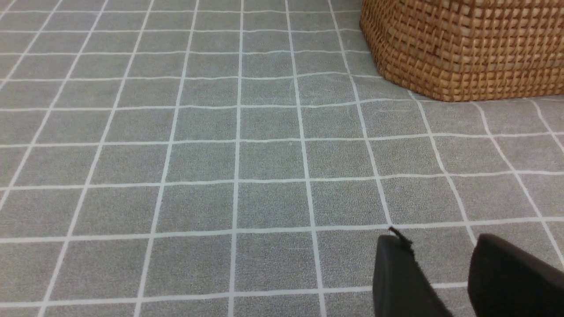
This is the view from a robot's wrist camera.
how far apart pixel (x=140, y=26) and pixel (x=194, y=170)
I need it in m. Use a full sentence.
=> From pixel (x=140, y=26) to pixel (x=194, y=170) it is 0.202 meters.
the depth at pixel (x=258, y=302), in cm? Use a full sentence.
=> The depth of pixel (x=258, y=302) is 20.9 centimeters.
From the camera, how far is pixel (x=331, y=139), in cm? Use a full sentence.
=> Pixel (x=331, y=139) sits 29.2 centimeters from the camera.
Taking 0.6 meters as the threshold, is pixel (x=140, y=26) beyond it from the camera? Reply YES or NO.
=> NO.
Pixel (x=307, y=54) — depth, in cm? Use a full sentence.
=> In camera coordinates, pixel (x=307, y=54) has a depth of 36.7 centimeters.
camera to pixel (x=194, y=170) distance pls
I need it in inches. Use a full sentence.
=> Pixel (x=194, y=170) is at a depth of 10.6 inches.
